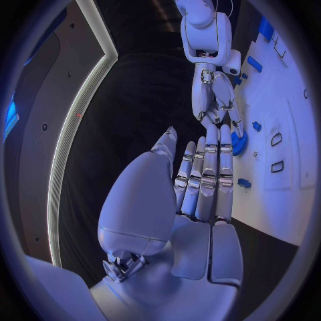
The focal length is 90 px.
Between the gear at (239, 141) and the surface at (144, 111), how far is it? Measure in millimeters. A rough figure will do. 648 mm
Tell me how far it is between the surface at (92, 102) and the surface at (131, 136). Measure in millimeters. A rough figure will do. 912 mm
Along the viewing direction, how far away is the gear at (239, 141)? Measure in millimeters. A rough figure will do. 174 mm
From the surface at (235, 203), how far is the surface at (184, 122)? Measure in millimeters. A rough figure will do. 521 mm
In terms of distance from the camera, does the surface at (144, 111) exceed the surface at (92, 102)? Nope
